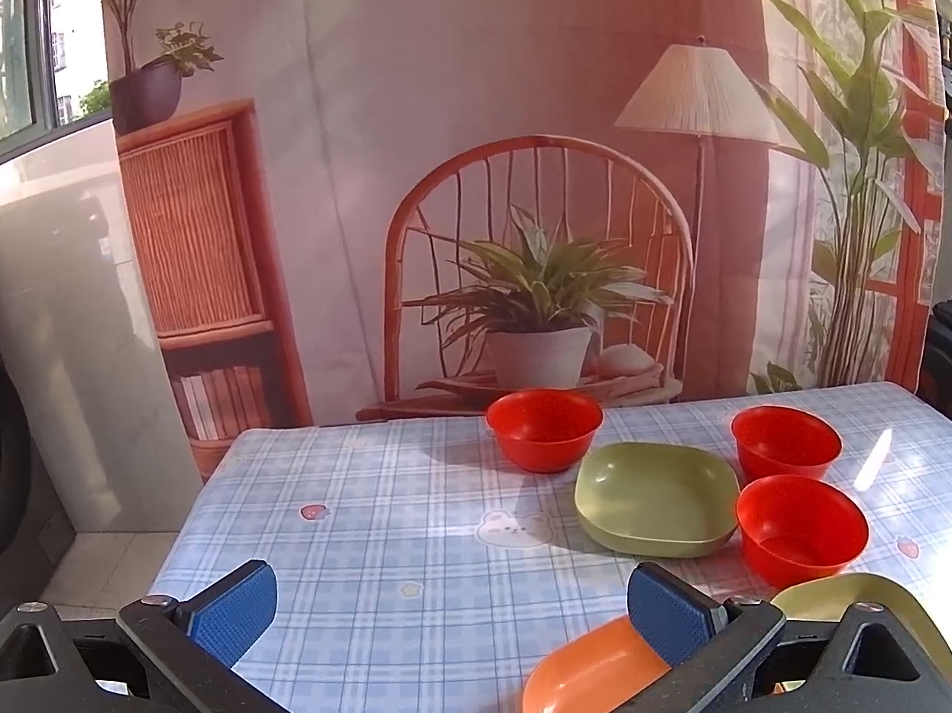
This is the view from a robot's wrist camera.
the red bowl near (517,420) measured width: 106 mm
depth at the green plate near (644,499): 504 mm
Distance (the green plate near (644,499), the red bowl near (517,420)): 163 mm
far object the red bowl near (517,420) vs the orange plate near (597,671): The red bowl
